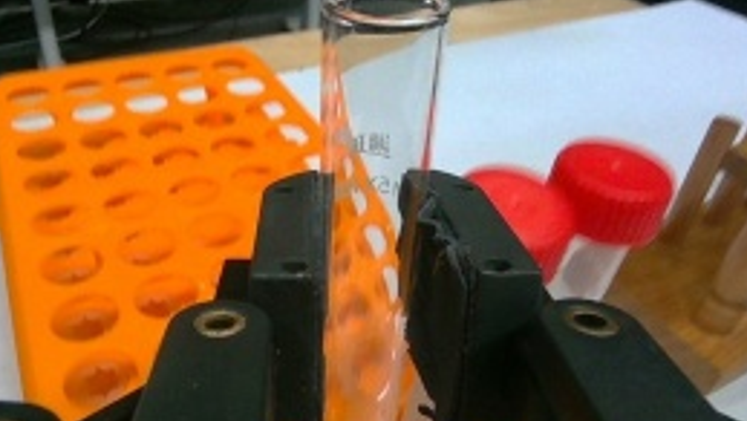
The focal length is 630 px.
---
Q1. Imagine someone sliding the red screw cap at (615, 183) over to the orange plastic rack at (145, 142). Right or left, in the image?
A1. left

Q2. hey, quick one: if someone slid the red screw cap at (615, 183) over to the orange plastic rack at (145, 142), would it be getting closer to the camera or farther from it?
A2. farther

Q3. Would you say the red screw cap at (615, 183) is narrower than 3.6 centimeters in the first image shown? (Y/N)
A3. Y

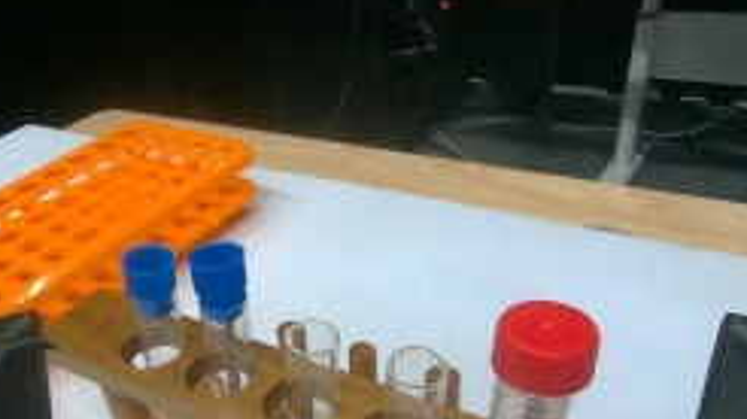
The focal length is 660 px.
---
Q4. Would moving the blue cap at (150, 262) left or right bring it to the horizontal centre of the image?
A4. right

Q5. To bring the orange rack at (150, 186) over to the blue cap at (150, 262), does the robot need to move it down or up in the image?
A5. down

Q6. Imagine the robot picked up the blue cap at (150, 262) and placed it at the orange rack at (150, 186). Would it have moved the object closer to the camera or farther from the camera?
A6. farther

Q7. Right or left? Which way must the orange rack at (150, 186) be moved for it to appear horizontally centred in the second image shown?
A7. right

